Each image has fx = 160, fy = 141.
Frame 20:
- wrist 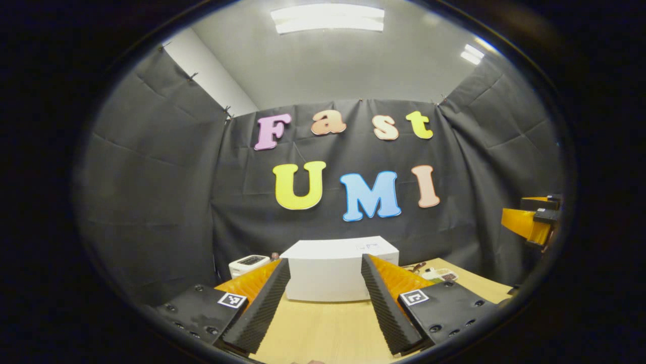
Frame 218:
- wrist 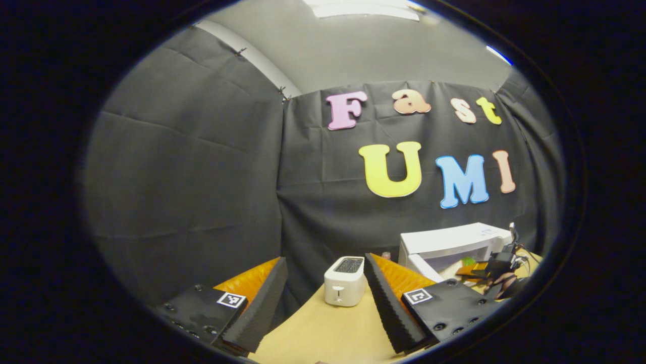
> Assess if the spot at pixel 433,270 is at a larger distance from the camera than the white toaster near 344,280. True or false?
False.
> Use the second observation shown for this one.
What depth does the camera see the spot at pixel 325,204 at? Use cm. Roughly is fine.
~90 centimetres.
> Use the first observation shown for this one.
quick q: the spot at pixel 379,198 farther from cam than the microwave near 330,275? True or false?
True.
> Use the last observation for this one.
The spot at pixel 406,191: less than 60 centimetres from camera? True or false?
False.
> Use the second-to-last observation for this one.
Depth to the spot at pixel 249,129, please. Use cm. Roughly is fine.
~122 centimetres.
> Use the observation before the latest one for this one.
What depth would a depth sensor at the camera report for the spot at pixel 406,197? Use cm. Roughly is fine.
~97 centimetres.
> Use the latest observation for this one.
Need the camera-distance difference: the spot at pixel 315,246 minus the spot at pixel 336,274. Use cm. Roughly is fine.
~42 centimetres.
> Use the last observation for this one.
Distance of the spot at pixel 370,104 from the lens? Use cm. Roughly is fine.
~97 centimetres.
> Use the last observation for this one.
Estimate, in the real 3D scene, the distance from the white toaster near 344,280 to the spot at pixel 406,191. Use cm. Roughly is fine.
~59 centimetres.
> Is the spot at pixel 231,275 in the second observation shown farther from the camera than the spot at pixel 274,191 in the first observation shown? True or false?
False.
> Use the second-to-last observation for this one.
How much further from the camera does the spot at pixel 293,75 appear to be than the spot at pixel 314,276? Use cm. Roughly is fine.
~149 centimetres.
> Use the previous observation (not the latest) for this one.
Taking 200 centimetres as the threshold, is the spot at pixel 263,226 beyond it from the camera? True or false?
False.
